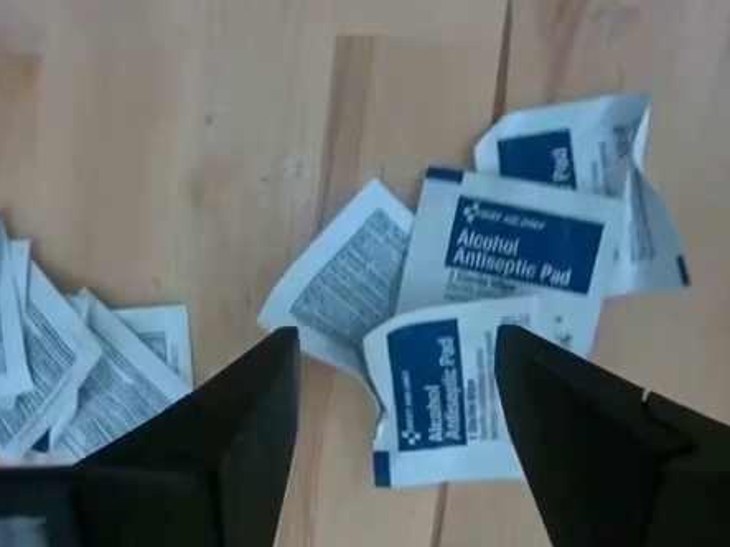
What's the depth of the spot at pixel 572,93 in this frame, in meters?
It's 0.137m away.
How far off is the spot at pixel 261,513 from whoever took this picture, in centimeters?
It's roughly 7.8cm from the lens.
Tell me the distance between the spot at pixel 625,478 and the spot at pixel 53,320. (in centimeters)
Roughly 15.0cm.
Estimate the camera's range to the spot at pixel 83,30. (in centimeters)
Roughly 15.2cm.
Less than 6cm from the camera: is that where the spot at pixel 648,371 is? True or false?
False
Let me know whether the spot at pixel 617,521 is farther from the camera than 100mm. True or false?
False
